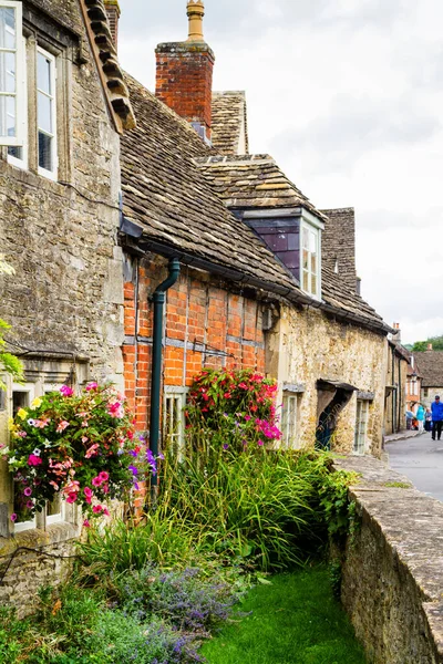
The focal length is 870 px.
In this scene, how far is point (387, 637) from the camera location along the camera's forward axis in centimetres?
473

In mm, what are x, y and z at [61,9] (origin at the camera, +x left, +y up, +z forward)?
(1343, 2710, 7324)

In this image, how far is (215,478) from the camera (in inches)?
344

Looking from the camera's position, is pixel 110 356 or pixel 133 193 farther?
pixel 133 193

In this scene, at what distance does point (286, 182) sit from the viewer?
14.2 metres

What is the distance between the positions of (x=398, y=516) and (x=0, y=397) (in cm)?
293

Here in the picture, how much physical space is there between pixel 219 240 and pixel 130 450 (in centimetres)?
512

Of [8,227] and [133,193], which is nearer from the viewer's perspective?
[8,227]

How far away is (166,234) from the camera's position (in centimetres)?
912

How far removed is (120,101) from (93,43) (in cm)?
57

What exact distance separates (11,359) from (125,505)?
3402 millimetres

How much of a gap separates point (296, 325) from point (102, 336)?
5929 millimetres

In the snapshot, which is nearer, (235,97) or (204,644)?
(204,644)

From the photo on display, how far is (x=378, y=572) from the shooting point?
5211mm

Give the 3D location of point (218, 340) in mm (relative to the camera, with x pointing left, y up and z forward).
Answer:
(34, -102, 10719)

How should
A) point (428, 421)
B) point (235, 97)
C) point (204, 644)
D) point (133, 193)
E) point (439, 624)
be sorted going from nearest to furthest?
1. point (439, 624)
2. point (204, 644)
3. point (133, 193)
4. point (235, 97)
5. point (428, 421)

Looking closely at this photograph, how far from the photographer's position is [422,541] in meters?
4.72

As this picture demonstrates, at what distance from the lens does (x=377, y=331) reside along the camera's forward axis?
1869 cm

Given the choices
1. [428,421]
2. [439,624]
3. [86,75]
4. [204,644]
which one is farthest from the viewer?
[428,421]

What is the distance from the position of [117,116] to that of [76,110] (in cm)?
83

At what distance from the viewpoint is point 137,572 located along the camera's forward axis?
6789 mm

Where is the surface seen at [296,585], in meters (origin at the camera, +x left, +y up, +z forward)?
(-0.66, -2.24, 7.70)

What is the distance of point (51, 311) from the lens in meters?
6.94
